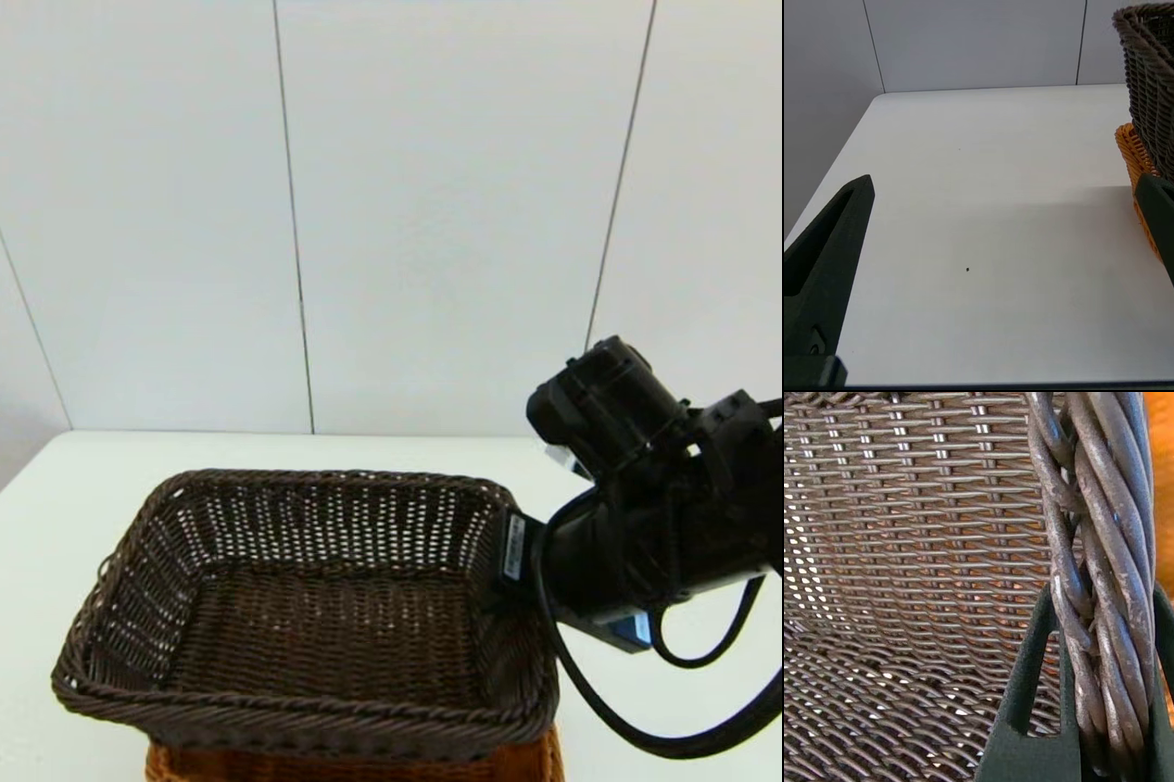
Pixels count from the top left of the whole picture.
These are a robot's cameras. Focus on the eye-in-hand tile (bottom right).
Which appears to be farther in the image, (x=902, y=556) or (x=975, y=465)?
(x=902, y=556)

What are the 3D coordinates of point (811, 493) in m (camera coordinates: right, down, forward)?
(-0.098, -0.055, 0.299)

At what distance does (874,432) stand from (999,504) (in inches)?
3.08

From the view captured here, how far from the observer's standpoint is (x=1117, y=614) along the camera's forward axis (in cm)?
9.2

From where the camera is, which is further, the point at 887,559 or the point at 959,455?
the point at 887,559

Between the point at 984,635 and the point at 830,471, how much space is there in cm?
12.9

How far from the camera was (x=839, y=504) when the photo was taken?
29.1 centimetres

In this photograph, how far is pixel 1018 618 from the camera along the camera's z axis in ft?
0.832

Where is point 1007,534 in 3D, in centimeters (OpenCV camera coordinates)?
(1.6, -2.7, 24.2)

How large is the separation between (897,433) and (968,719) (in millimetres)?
152

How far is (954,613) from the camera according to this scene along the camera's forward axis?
0.900 ft

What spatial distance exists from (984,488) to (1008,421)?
0.114 feet

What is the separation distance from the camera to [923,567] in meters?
0.275

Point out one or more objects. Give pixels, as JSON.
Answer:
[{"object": "dark basket", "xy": [807, 564]}]

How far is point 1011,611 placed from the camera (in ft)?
0.835

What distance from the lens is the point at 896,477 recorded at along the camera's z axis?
0.862 feet

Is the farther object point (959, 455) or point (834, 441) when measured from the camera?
point (834, 441)

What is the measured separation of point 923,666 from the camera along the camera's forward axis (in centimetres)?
28.8
